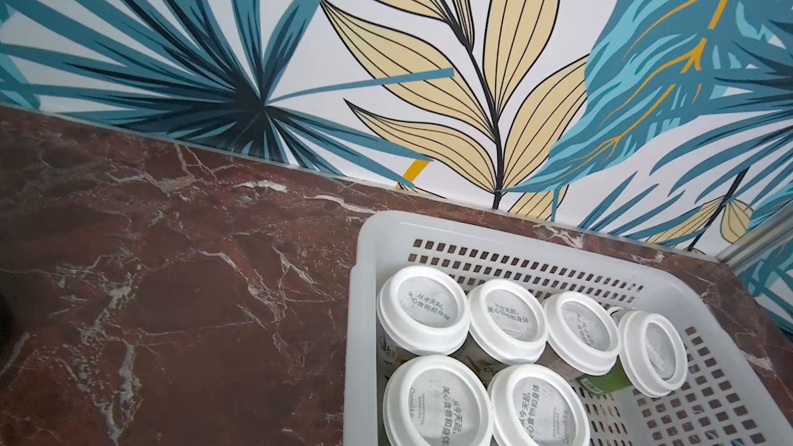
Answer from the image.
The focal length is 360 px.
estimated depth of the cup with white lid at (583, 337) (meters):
0.314
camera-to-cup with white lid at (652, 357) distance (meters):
0.322
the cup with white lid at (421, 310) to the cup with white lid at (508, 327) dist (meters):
0.074
